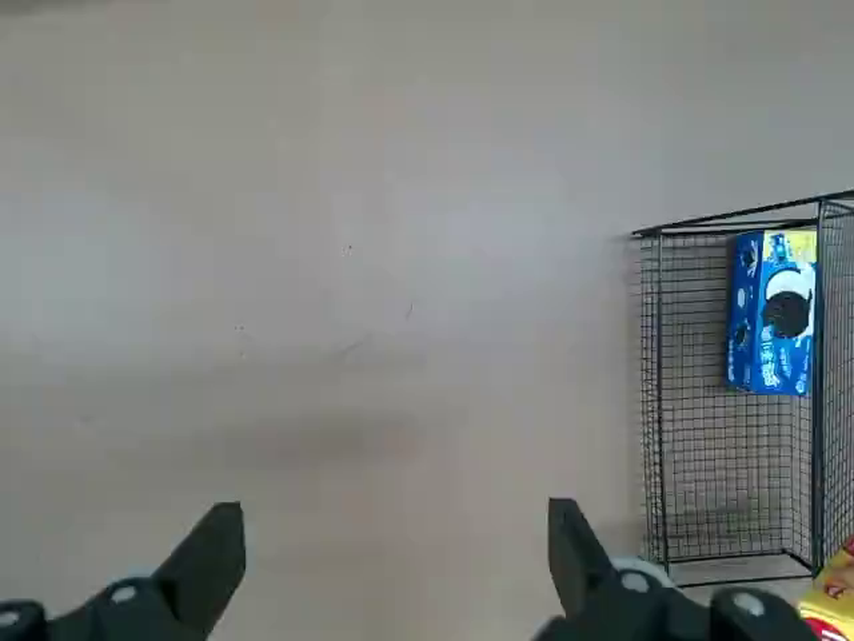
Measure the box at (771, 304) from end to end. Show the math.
Physical span: about 17.0 cm
Edge pixels: (768, 393), (774, 232)
Span in pixels = sqrt((774 - 768)^2 + (393 - 232)^2) = 161 px
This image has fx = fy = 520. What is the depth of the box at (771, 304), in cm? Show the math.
Distance from the camera = focal length * physical span / span in pixels = 520 * 17.0 / 161 = 54.9 cm
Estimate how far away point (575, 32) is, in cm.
57.3
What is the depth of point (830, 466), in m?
0.611
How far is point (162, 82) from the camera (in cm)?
56.9
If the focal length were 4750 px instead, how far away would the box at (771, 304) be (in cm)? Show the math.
Distance from the camera = focal length * physical span / span in pixels = 4750 * 17.0 / 161 = 501.6 cm
